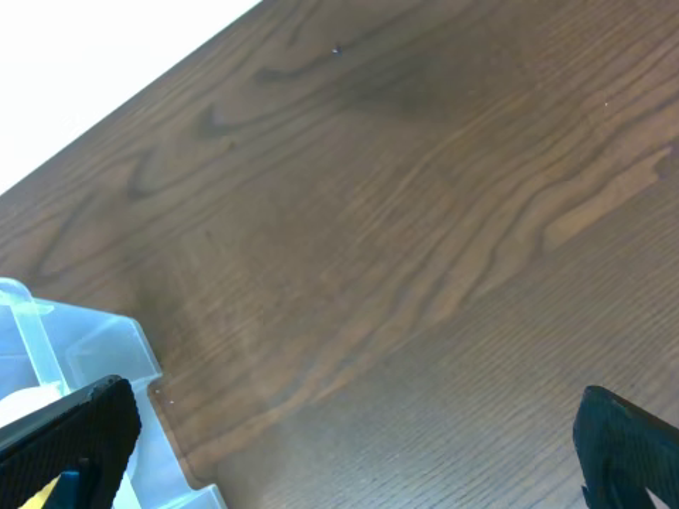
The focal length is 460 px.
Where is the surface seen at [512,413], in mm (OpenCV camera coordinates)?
(130, 119, 340)

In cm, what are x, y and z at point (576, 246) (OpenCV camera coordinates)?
(18.3, -0.6, 34.8)

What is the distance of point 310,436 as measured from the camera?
372 millimetres

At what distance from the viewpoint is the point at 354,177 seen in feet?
1.308

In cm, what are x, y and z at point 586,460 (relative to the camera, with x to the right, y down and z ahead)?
(4.9, 4.1, 8.9)

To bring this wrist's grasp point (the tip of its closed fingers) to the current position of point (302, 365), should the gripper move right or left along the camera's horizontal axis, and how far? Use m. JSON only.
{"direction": "left", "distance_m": 0.033}

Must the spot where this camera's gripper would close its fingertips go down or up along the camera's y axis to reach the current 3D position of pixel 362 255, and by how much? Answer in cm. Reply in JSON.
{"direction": "up", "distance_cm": 3.4}

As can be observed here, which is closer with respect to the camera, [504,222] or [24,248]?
[504,222]

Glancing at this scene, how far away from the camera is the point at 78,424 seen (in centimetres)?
8.2

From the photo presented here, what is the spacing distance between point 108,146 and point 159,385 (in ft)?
0.795

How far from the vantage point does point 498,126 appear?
37.7 centimetres

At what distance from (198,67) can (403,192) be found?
0.244 meters

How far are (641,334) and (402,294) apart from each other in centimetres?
17.7

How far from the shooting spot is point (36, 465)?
0.237ft

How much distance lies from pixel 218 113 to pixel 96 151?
0.135 meters

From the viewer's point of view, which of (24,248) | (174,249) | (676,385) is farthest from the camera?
(24,248)

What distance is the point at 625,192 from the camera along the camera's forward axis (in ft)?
1.135

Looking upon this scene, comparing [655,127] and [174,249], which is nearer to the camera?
[655,127]

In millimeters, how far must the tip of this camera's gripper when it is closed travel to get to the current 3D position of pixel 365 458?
293

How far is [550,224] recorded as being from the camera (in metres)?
0.355

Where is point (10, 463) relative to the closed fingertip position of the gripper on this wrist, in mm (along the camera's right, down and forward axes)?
(-50, -4, -27)

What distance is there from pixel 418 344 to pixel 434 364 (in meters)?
0.020

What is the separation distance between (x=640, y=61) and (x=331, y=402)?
370mm

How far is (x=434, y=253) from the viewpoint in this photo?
37.3cm

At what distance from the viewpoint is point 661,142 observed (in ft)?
1.134

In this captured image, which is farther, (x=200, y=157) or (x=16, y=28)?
(x=200, y=157)

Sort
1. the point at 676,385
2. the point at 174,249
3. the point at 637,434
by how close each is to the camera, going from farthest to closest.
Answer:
1. the point at 174,249
2. the point at 676,385
3. the point at 637,434
